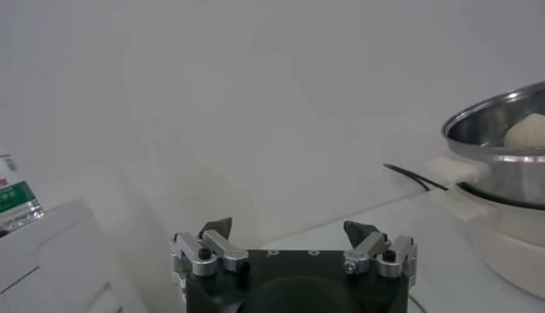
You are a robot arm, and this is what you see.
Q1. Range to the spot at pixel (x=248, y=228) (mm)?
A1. 728 mm.

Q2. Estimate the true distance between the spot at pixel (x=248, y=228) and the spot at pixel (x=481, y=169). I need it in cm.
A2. 52.7 cm.

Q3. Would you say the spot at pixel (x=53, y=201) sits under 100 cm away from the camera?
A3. Yes.

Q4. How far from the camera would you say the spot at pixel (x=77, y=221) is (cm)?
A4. 59.0 cm.

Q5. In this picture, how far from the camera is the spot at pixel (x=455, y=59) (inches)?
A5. 24.7 in.

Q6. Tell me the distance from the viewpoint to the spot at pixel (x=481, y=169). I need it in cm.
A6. 34.0 cm.

